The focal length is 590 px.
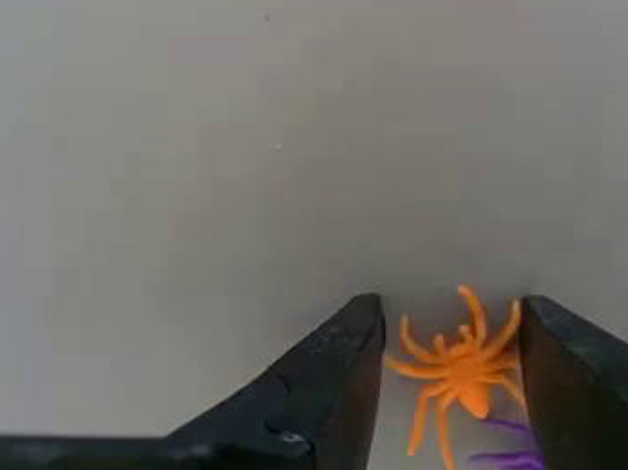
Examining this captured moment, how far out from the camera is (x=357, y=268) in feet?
0.339

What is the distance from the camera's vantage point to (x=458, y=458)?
11.5 cm

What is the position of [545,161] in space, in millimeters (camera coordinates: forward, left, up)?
(96, -39, 12)

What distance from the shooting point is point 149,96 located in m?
0.098

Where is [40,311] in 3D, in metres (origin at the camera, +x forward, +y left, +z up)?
(0.109, 0.048, -0.014)

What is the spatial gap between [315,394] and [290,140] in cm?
4.5

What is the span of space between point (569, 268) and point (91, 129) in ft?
0.279

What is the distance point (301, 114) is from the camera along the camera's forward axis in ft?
0.318

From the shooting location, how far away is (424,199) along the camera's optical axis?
0.099m

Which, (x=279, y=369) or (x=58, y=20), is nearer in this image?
(x=279, y=369)

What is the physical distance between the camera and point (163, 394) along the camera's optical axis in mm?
113

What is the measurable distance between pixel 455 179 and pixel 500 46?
2.3 centimetres

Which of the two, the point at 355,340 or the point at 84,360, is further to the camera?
the point at 84,360

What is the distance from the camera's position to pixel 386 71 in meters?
0.094

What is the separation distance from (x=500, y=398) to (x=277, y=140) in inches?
2.54

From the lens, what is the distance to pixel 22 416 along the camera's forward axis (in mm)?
115

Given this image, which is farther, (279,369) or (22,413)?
(22,413)

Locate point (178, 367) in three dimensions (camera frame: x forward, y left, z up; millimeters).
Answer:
(111, 24, -24)

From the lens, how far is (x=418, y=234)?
10.1 cm

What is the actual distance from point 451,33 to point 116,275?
0.070 meters

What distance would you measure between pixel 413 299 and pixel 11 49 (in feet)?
0.256
